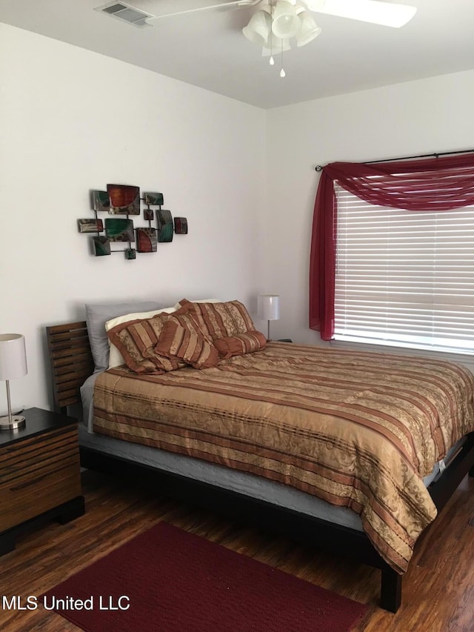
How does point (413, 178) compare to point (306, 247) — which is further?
point (306, 247)

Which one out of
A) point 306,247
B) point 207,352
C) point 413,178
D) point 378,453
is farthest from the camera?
point 306,247

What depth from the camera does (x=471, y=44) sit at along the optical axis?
3252 mm

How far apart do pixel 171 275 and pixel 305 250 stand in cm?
136

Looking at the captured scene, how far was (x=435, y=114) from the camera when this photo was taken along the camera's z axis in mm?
3951

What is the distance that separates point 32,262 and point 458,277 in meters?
2.97

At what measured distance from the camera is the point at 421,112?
4012mm

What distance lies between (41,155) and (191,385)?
1.62 m

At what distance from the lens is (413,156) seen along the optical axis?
4078mm

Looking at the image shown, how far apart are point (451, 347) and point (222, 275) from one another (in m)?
1.92

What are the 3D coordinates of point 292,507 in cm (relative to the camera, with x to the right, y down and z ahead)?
(24, 85, 235)

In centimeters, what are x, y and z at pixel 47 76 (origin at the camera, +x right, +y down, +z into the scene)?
(-111, -140, 310)

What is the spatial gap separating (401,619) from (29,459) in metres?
1.78

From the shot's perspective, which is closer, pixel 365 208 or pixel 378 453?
pixel 378 453

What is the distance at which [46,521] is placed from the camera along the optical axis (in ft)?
8.88

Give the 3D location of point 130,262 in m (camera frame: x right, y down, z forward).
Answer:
(-0.74, -0.37, 3.72)

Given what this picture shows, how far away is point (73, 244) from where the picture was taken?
131 inches

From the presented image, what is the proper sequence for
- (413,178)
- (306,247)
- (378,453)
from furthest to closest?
(306,247) > (413,178) > (378,453)

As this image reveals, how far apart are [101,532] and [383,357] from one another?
1.97m

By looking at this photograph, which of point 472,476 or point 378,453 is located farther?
point 472,476

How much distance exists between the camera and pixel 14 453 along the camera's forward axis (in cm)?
251

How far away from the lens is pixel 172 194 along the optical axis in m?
4.02

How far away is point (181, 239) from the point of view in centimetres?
412
